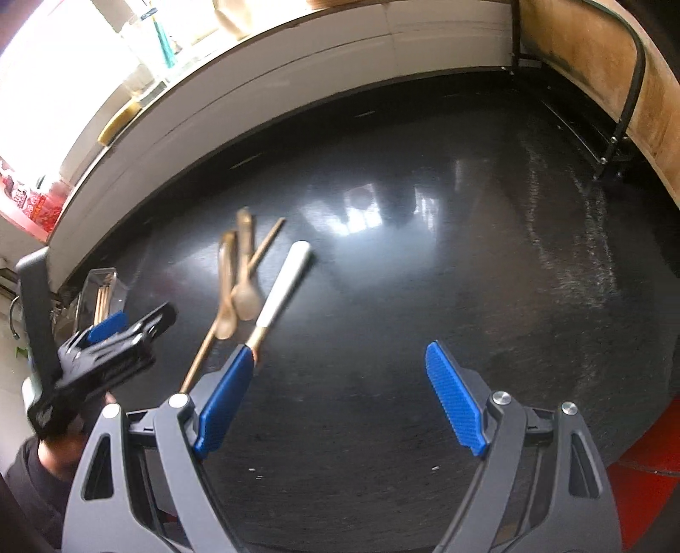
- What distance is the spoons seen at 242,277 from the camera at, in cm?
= 26.6
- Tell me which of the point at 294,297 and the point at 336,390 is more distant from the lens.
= point at 294,297
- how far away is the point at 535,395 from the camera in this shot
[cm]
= 15.4
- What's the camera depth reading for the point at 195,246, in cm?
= 32.9
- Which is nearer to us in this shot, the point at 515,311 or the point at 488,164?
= point at 515,311
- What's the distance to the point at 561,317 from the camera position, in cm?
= 16.7
